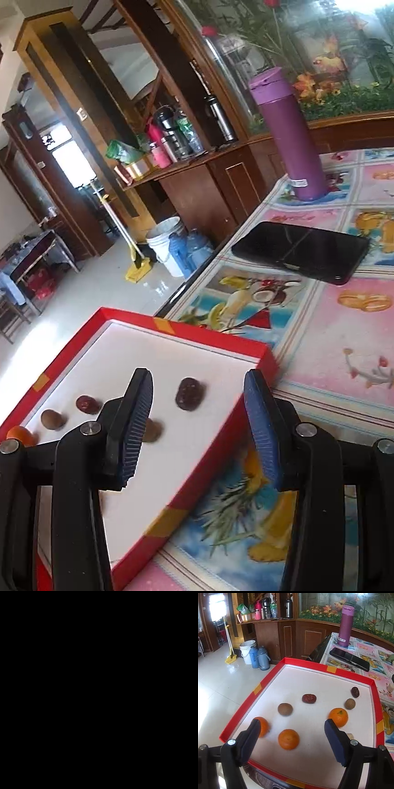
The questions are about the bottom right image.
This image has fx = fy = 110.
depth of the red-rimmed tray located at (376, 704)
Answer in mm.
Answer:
192
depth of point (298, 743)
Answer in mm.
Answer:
150
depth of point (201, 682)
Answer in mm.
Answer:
1473
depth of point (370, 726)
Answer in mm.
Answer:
174
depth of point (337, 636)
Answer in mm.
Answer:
569
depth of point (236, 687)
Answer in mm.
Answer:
1372
